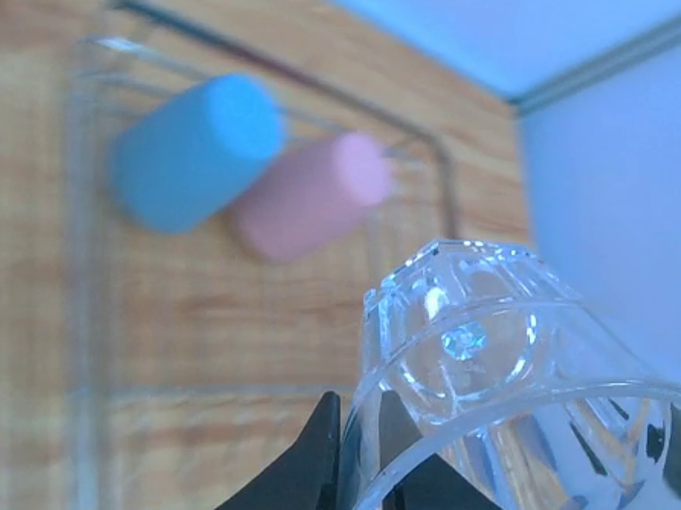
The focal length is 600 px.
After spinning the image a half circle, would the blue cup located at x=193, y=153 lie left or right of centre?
right
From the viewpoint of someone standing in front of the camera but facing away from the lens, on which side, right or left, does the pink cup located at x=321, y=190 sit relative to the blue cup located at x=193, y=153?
right
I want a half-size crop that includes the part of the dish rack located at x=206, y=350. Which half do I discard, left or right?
right
